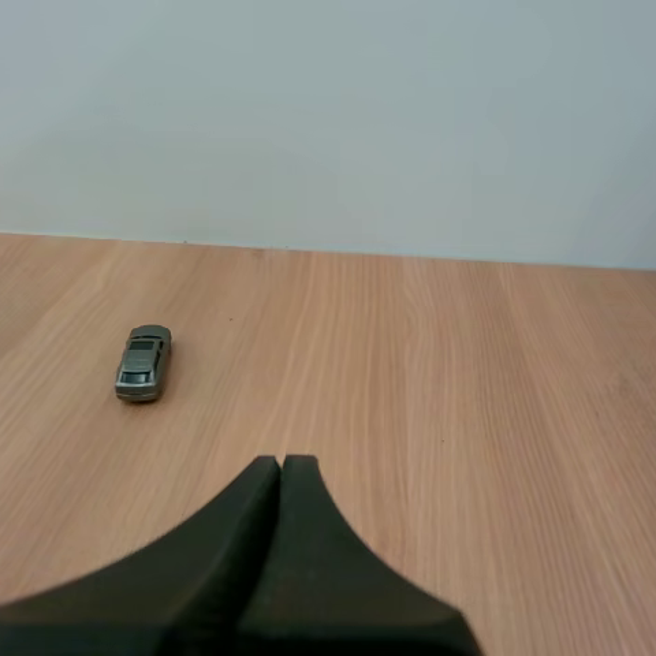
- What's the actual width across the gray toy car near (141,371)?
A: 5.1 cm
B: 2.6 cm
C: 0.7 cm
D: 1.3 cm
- B: 2.6 cm
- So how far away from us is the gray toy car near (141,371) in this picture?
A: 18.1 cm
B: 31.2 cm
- B: 31.2 cm
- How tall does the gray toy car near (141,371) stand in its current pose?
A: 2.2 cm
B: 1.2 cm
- A: 2.2 cm
